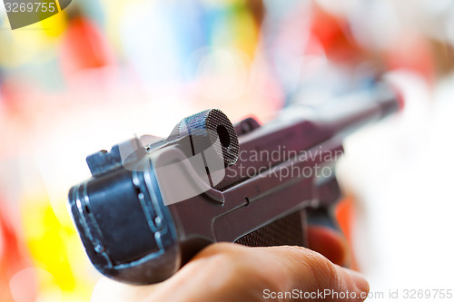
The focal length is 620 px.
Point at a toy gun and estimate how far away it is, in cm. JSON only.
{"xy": [216, 186], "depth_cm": 28.4}
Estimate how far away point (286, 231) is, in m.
0.347
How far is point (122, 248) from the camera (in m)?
0.245
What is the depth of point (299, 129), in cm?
37.4
